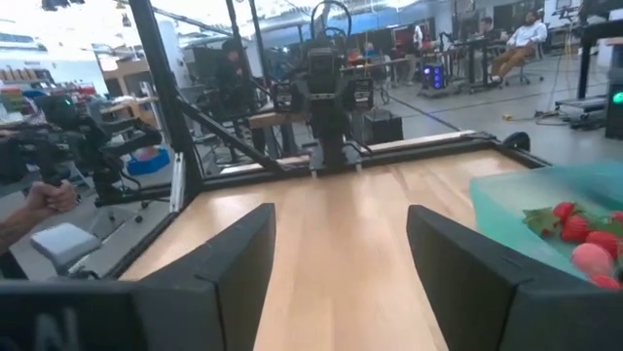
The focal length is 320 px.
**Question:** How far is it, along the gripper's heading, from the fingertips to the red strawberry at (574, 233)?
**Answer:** approx. 22.6cm

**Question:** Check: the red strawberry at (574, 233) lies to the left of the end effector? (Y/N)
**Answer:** N

